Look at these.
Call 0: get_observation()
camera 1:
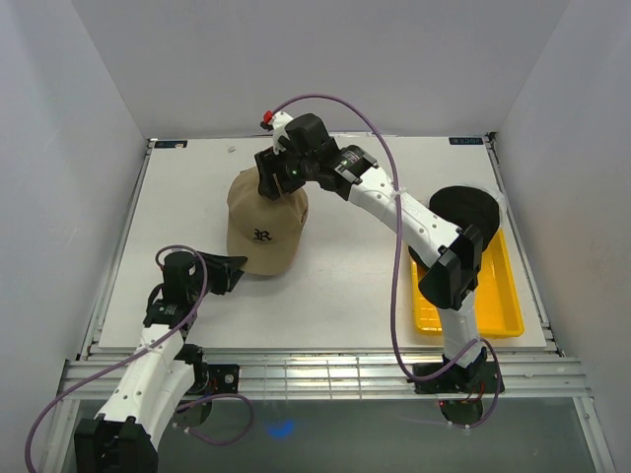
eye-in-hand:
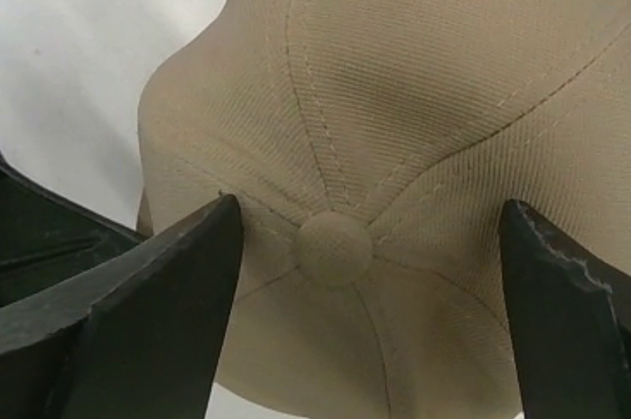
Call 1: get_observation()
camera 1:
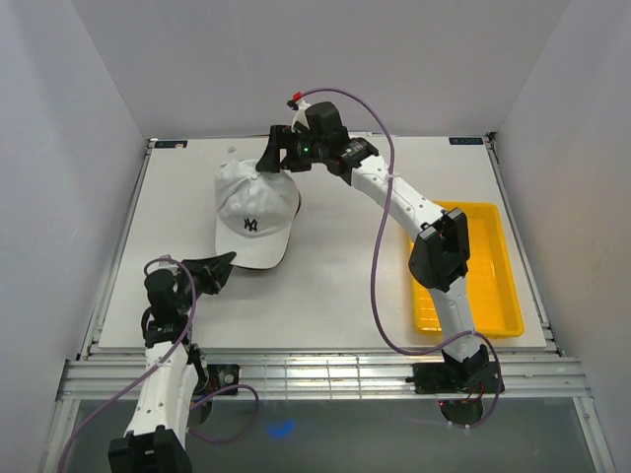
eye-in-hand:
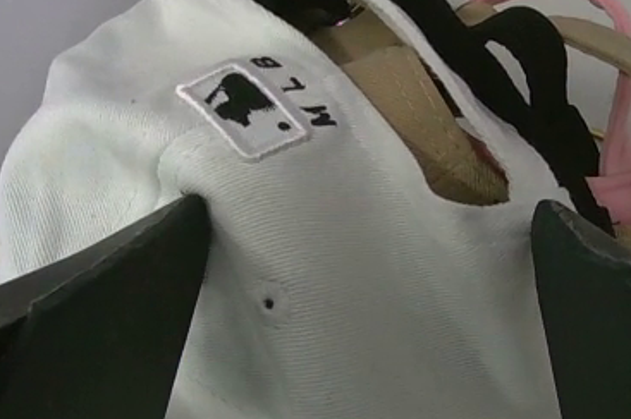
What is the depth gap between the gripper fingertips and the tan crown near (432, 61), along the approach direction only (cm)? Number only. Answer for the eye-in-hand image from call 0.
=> 1.5
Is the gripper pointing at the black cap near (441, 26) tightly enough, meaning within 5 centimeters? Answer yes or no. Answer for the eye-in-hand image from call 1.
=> Yes
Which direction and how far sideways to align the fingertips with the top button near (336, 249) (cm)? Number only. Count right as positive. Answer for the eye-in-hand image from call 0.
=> -0.7
